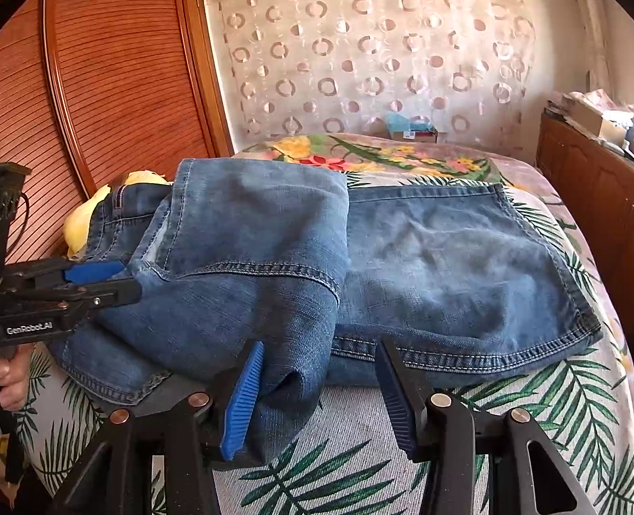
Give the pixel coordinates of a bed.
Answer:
[571,420]

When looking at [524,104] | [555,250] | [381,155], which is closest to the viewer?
[555,250]

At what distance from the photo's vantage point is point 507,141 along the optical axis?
150.5 centimetres

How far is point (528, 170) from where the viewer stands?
977mm

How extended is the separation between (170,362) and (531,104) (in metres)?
2.229

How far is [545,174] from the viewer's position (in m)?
1.370

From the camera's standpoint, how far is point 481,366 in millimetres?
128

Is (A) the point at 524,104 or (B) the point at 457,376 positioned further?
(A) the point at 524,104

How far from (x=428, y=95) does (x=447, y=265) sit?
1.879 m

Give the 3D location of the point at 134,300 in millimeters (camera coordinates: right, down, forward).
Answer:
(-113, 24, 147)

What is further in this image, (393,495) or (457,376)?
(457,376)

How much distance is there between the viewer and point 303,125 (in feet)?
6.388

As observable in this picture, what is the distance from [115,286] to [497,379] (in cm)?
23.2

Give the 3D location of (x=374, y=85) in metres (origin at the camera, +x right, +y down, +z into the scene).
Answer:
(0.384, -1.180, 1.639)

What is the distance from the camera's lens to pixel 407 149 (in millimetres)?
1174

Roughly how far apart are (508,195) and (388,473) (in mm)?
343

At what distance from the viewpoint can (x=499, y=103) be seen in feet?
4.501

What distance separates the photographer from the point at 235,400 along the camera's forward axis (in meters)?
0.075
